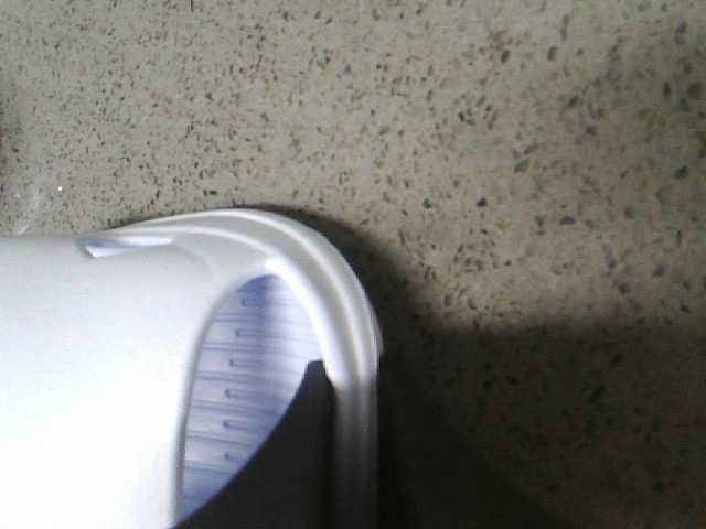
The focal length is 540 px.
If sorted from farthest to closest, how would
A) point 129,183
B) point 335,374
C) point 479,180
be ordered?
1. point 129,183
2. point 479,180
3. point 335,374

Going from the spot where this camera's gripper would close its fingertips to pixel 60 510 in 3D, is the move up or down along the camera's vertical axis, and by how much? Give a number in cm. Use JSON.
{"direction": "down", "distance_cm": 3.2}

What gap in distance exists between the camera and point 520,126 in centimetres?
12.5

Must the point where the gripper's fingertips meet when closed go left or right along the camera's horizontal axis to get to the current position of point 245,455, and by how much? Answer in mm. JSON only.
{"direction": "left", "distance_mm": 30}

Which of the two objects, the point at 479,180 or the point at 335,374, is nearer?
the point at 335,374

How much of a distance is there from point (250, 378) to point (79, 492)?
0.048 m

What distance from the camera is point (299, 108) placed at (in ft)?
0.528

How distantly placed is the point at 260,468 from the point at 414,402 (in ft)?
0.096

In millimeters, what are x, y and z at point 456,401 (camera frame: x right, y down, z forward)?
(23, 35, 129)

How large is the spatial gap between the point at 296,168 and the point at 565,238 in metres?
0.079

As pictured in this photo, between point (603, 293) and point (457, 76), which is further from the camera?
point (457, 76)

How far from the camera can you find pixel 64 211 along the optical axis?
0.223 metres

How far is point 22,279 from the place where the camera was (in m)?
0.162

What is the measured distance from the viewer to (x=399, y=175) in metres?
0.141

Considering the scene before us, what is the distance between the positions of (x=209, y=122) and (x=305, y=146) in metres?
0.043

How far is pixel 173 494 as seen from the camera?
0.120 meters

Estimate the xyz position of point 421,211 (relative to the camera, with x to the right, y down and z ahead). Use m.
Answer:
(0.016, -0.011, 0.137)

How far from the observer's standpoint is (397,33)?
0.475 feet

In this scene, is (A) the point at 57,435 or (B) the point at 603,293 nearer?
(B) the point at 603,293

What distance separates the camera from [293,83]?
0.535 feet

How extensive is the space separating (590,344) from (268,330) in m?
0.077

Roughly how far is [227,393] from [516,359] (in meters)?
0.076

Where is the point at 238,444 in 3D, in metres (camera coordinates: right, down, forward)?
(-0.032, 0.051, 0.144)

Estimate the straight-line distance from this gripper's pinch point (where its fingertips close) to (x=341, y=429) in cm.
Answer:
3.3

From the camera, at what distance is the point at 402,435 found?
8.2 centimetres

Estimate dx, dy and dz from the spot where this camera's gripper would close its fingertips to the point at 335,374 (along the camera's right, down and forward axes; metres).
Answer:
(-0.005, -0.009, -0.014)

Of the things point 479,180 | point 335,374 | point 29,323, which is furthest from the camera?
point 29,323
